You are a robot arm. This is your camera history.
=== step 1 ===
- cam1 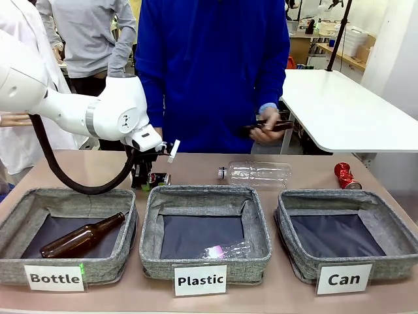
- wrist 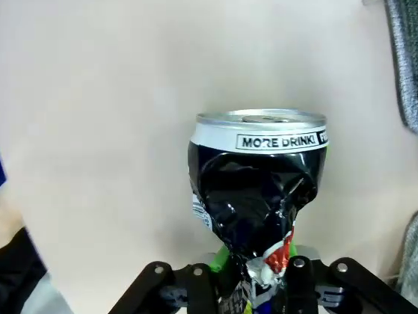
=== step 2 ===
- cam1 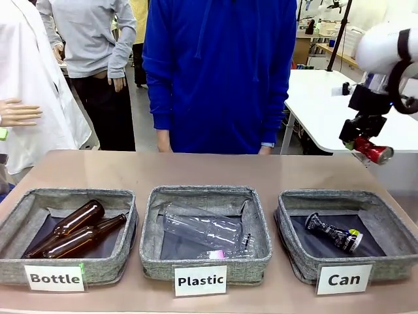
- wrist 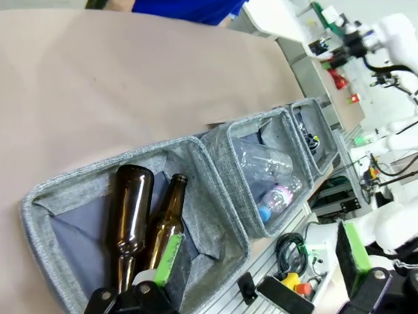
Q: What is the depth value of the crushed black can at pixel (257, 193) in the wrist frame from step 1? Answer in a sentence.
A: The estimated depth of the crushed black can at pixel (257, 193) in the wrist frame from step 1 from the camera is 9.3 centimetres.
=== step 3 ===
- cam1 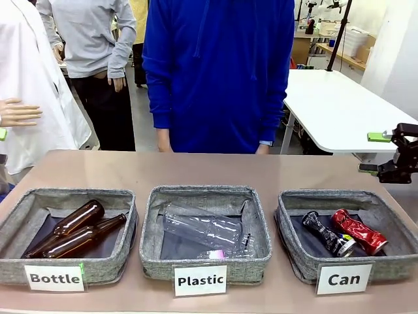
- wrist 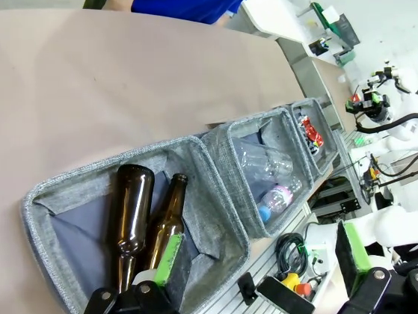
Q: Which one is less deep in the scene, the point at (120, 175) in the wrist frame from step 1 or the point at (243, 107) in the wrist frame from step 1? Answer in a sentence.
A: In the comparison between the point at (120, 175) in the wrist frame from step 1 and the point at (243, 107) in the wrist frame from step 1, the closer to the camera is the point at (243, 107) in the wrist frame from step 1.
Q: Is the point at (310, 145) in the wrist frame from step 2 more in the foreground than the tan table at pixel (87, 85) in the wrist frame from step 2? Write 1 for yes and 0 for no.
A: 0
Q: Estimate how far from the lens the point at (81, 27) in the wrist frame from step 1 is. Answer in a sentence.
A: The point at (81, 27) in the wrist frame from step 1 appears at a camera distance of 14.6 centimetres.
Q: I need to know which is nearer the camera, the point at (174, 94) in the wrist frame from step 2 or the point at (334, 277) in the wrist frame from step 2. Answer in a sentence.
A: Of the point at (174, 94) in the wrist frame from step 2 and the point at (334, 277) in the wrist frame from step 2, the lower depth value goes to the point at (174, 94) in the wrist frame from step 2.
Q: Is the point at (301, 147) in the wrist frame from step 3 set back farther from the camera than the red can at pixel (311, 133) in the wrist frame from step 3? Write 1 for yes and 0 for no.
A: 0
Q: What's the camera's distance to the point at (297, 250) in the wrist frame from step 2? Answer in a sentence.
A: The camera sees the point at (297, 250) in the wrist frame from step 2 at a depth of 89.1 centimetres.
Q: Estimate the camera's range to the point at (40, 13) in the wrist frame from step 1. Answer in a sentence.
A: The camera sees the point at (40, 13) in the wrist frame from step 1 at a depth of 14.7 centimetres.
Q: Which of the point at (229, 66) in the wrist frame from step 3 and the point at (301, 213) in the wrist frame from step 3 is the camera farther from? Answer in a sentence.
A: Comparing the point at (229, 66) in the wrist frame from step 3 with the point at (301, 213) in the wrist frame from step 3, the object at greater depth is the point at (301, 213) in the wrist frame from step 3.
